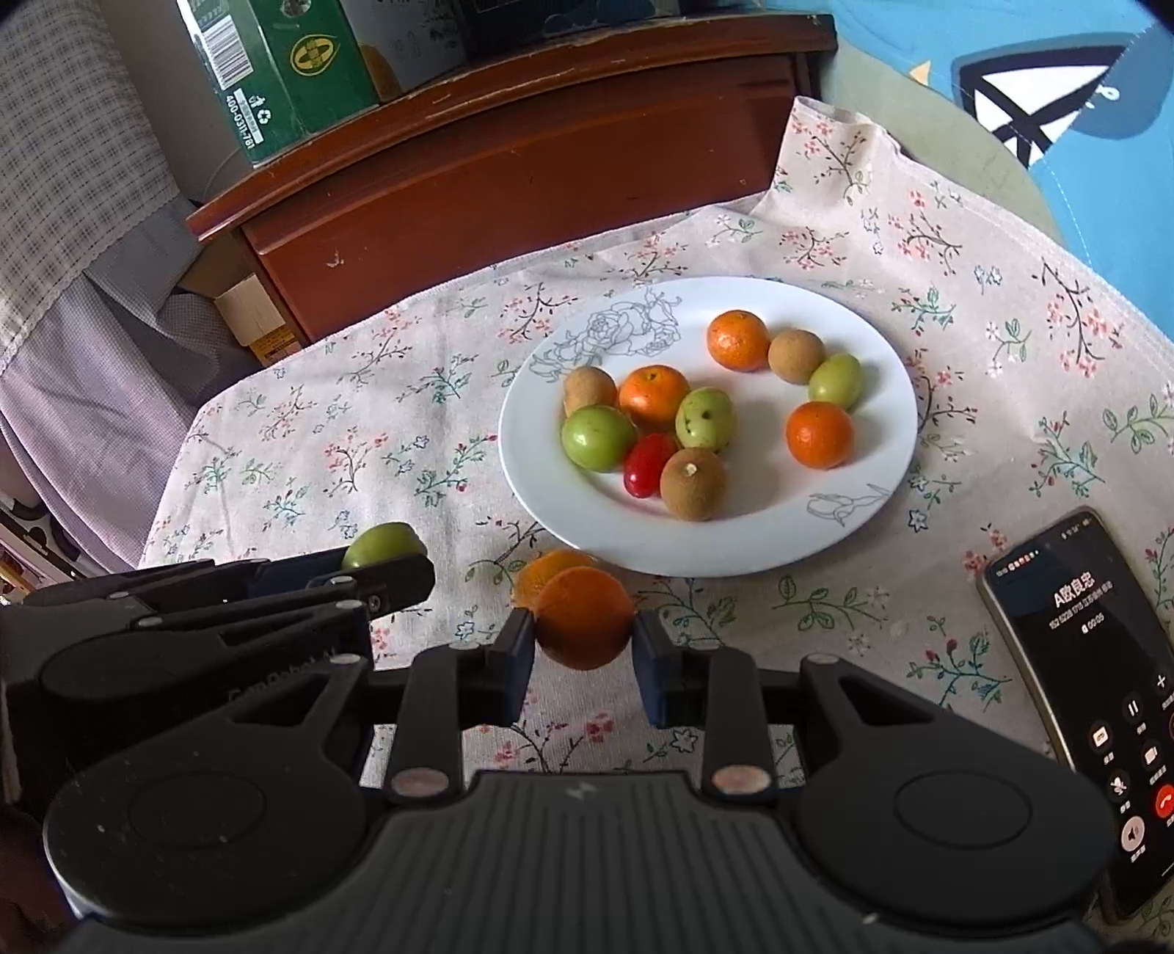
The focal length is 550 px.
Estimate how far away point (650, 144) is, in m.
0.33
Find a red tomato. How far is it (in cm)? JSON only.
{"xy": [646, 464], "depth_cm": 22.5}
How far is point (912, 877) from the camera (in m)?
0.04
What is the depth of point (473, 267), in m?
0.39
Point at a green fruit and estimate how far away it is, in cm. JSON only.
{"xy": [386, 543], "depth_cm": 18.9}
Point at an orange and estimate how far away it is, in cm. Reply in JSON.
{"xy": [585, 618], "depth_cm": 13.4}
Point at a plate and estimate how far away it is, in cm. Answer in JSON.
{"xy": [843, 535], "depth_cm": 18.7}
